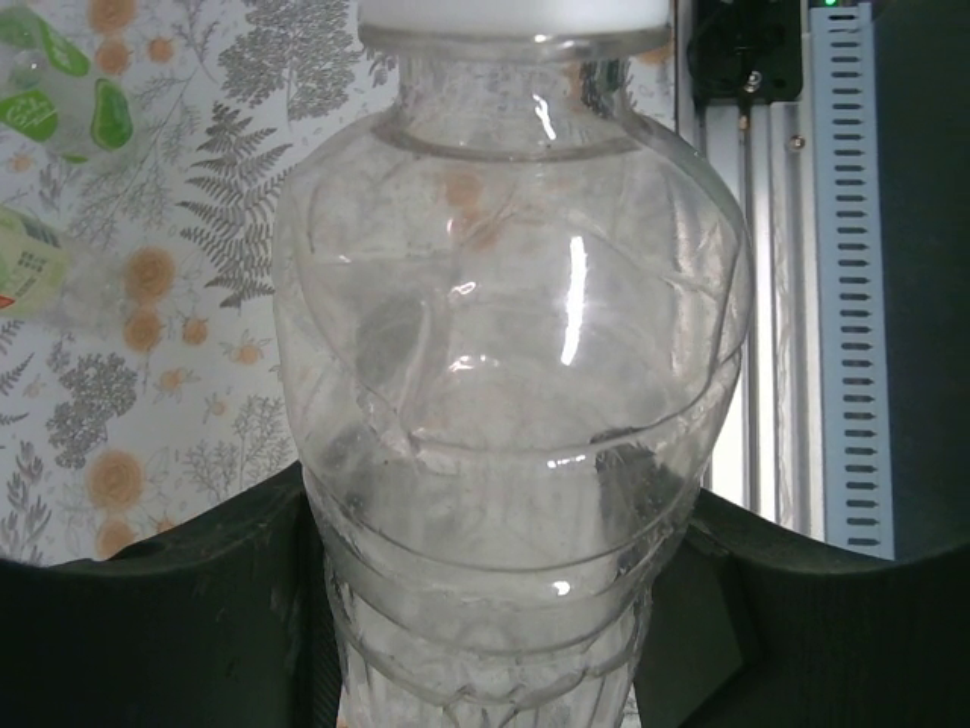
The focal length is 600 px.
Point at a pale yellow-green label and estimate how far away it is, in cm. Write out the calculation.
Pixel: (35, 264)
Opposite edges: (34, 220), (34, 314)
Span in pixels = 314 − 220 = 94 px
Actual span ≈ 5.6 cm
Depth = focal length × actual span / span in pixels = 600 × 5.6 / 94 = 35.7 cm
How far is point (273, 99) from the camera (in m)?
0.435
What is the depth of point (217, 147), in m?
0.434
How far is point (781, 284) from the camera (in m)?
0.390
